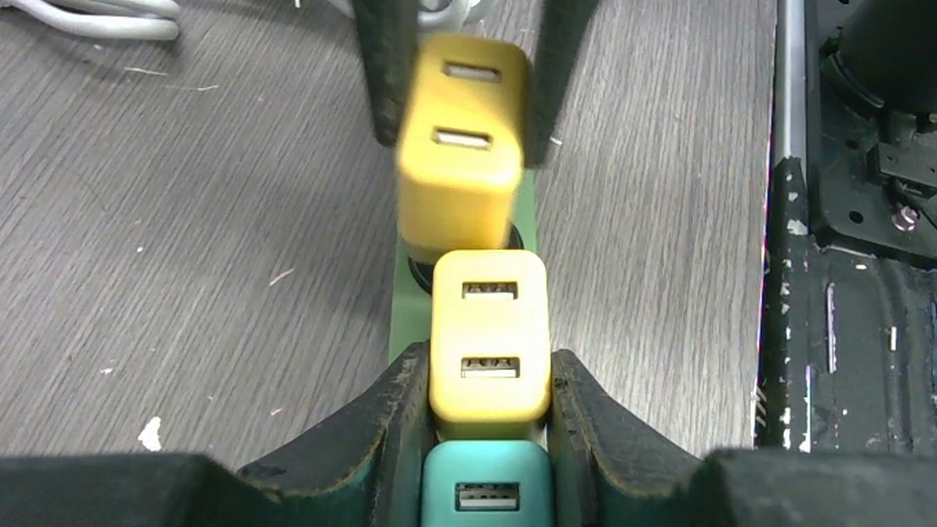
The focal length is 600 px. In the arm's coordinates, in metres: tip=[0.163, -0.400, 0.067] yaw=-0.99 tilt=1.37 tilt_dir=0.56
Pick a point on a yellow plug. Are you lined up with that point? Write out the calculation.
Yellow plug: pixel (490, 306)
Where the gripper would land if lowered straight down: (486, 362)
Offset right in the image ≈ -0.002 m
Offset up in the image ≈ 0.002 m
Image right, in the arm's axes = (cos(yaw), sin(yaw)) = (cos(-0.99), sin(-0.99)) = (0.549, -0.836)
Image up, in the arm's axes = (-sin(yaw), cos(yaw)) = (0.836, 0.549)
Move = offset right × image right + offset up × image up = -0.002 × (0.549, -0.836) + 0.002 × (0.836, 0.549) = (0.001, 0.003) m
Target = tip + move = (0.163, -0.400) + (0.001, 0.003) = (0.164, -0.397) m
Distance to move = √(0.001² + 0.003²) = 0.003 m
Lined up (within 0.02 m)? 0.003 < 0.02, so yes
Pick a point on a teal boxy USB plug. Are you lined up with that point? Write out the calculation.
Teal boxy USB plug: pixel (486, 511)
Where the gripper would land if lowered straight down: (486, 362)
Offset right in the image ≈ -0.001 m
Offset up in the image ≈ -0.039 m
Image right, in the arm's axes = (cos(yaw), sin(yaw)) = (cos(-0.99), sin(-0.99)) = (0.549, -0.836)
Image up, in the arm's axes = (-sin(yaw), cos(yaw)) = (0.836, 0.549)
Move = offset right × image right + offset up × image up = -0.001 × (0.549, -0.836) + (-0.039) × (0.836, 0.549) = (-0.033, -0.021) m
Target = tip + move = (0.163, -0.400) + (-0.033, -0.021) = (0.130, -0.421) m
Distance to move = √((-0.033)² + (-0.021)²) = 0.039 m
Lined up (within 0.02 m)? 0.039 ≥ 0.02, so no
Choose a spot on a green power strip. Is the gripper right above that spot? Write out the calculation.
Green power strip: pixel (409, 297)
Where the gripper would land if lowered straight down: (486, 362)
Offset right in the image ≈ -0.022 m
Offset up in the image ≈ 0.029 m
Image right, in the arm's axes = (cos(yaw), sin(yaw)) = (cos(-0.99), sin(-0.99)) = (0.549, -0.836)
Image up, in the arm's axes = (-sin(yaw), cos(yaw)) = (0.836, 0.549)
Move = offset right × image right + offset up × image up = -0.022 × (0.549, -0.836) + 0.029 × (0.836, 0.549) = (0.012, 0.034) m
Target = tip + move = (0.163, -0.400) + (0.012, 0.034) = (0.175, -0.366) m
Distance to move = √(0.012² + 0.034²) = 0.036 m
Lined up (within 0.02 m)? 0.036 ≥ 0.02, so no
